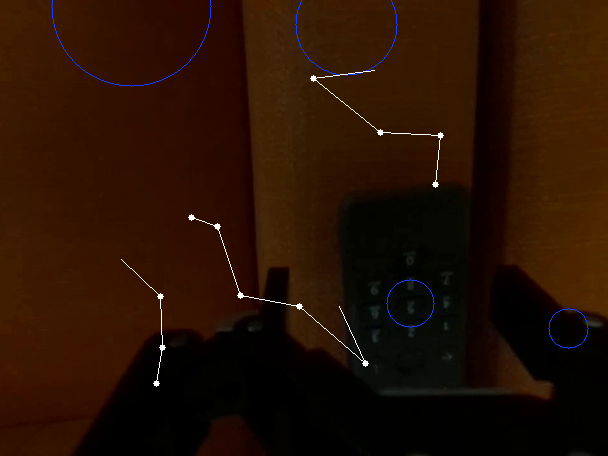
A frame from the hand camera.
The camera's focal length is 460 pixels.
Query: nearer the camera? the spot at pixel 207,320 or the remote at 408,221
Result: remote at 408,221
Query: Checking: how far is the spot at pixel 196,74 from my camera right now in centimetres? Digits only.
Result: 35.0
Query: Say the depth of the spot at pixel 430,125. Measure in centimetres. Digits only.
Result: 18.1
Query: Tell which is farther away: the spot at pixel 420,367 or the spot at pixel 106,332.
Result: spot at pixel 106,332
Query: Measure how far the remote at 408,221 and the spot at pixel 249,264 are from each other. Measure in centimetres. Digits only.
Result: 23.0
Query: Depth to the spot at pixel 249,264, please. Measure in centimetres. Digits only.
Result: 38.2
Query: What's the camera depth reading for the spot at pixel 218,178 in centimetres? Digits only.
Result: 36.7
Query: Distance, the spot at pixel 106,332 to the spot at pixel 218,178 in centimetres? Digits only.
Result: 15.4
